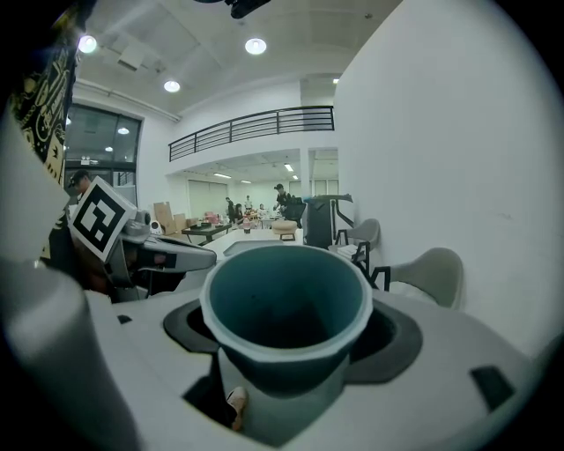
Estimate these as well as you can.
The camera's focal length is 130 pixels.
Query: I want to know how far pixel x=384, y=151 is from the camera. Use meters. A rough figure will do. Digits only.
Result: 1.0
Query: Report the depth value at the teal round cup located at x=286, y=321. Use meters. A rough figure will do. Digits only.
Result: 0.1
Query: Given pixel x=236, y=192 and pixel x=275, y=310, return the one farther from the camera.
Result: pixel x=236, y=192
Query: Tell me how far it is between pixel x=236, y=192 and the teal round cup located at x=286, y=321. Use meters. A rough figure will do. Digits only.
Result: 7.7
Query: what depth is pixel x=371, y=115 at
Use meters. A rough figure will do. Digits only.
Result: 1.1
